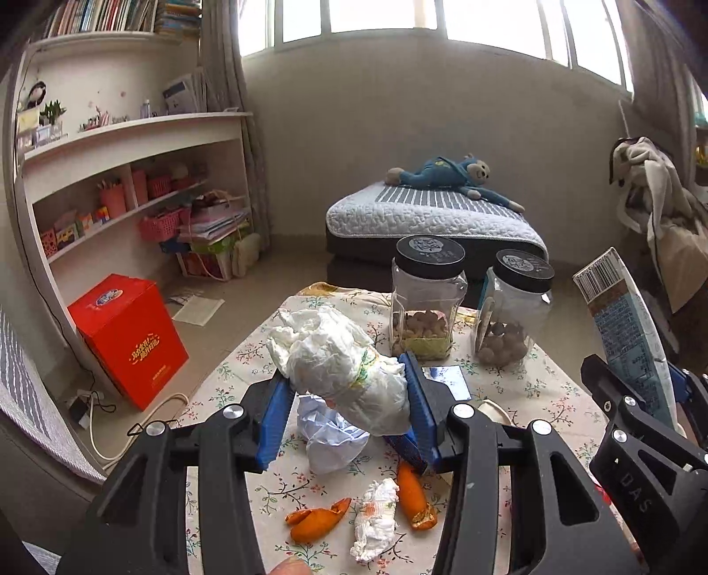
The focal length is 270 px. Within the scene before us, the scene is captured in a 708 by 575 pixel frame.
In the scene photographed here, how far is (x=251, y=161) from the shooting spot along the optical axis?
113.3 centimetres

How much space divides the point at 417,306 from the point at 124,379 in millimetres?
722

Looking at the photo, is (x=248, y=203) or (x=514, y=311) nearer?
(x=514, y=311)

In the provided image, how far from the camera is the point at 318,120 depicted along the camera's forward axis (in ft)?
3.39

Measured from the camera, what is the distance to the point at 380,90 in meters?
0.91

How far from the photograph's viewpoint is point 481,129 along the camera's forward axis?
88.8 cm

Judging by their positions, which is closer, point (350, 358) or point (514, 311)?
point (350, 358)

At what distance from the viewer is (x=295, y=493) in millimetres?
227

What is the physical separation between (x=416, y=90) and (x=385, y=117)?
184mm

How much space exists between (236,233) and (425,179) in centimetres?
81.7

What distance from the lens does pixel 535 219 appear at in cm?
100.9

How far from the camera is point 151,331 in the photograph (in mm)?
603

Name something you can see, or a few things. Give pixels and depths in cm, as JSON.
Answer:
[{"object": "floral worktop", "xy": [513, 389], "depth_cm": 31.8}, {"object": "crumpled white tissue wad", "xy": [340, 364], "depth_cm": 9.6}, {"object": "blue box", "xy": [405, 448], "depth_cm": 25.6}, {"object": "small white tissue scrap", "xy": [374, 523], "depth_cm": 17.9}]

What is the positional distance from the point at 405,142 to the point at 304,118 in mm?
465

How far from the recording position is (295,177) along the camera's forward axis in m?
1.21

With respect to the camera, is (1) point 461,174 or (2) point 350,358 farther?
(1) point 461,174

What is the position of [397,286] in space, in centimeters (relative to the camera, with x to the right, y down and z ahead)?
(6.1, -0.8, 34.1)

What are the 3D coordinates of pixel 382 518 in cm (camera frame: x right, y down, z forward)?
(3.1, 20.4, 18.4)
